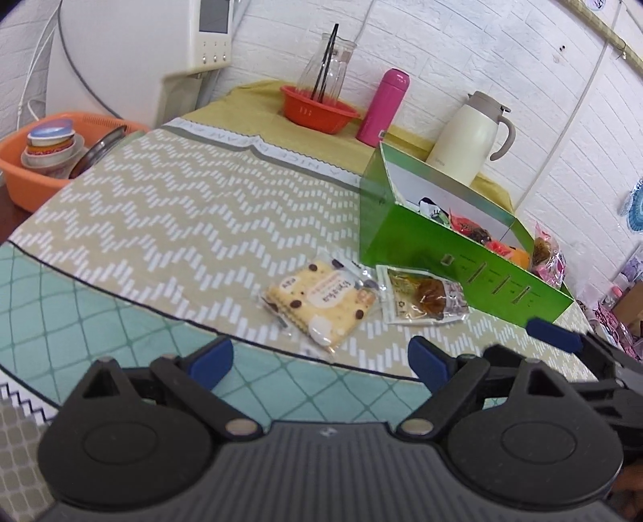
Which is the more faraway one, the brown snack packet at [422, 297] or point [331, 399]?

brown snack packet at [422, 297]

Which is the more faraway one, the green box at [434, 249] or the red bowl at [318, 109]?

red bowl

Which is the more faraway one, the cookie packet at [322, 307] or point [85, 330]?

cookie packet at [322, 307]

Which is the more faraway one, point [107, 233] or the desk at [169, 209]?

desk at [169, 209]

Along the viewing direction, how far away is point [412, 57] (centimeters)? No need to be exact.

59

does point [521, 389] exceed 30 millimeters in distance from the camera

Yes.

